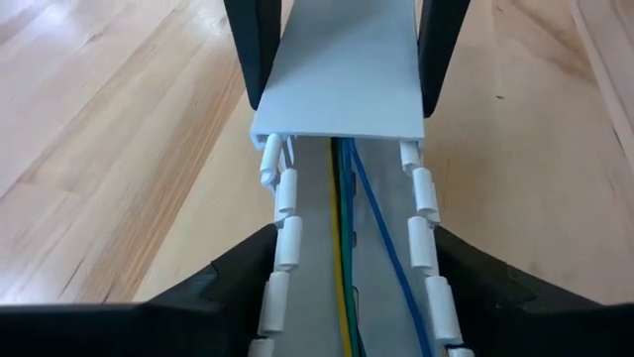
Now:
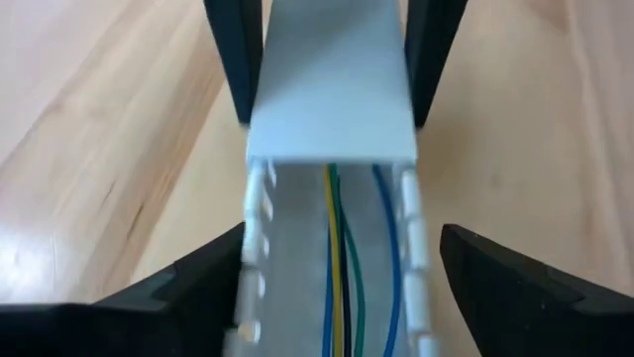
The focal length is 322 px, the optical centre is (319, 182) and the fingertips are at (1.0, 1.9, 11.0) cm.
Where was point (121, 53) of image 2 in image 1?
[108, 112]
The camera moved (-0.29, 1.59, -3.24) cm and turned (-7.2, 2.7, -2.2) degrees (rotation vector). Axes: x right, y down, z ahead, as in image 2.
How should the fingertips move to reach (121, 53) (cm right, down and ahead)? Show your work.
Same point in image 1: (108, 112)
Lens distortion: small
Corrected for the turn = (108, 112) rotated by (7.2, -2.7, 2.2) degrees = (81, 56)
Parallax in x = 81 - 121 = -40 px
Pixels from centre = 81 - 319 = -238 px
Depth = (focal length * move right - pixels from centre * move ahead) / parallax = (322 * (-0.29) - (-238) * (-3.24)) / (-40) = (-93.38 - 771.12) / (-40) = -864.5 / (-40) = 21.6 cm
Right of the camera: about -13.5 cm
Down from the camera: about -8.8 cm
Offset = (right, down, depth) - fingertips = (-13.5, -8.8, 21.6) - (1.0, 1.9, 11.0) = (-14.5, -10.7, 10.6) cm
Between the fingers? no
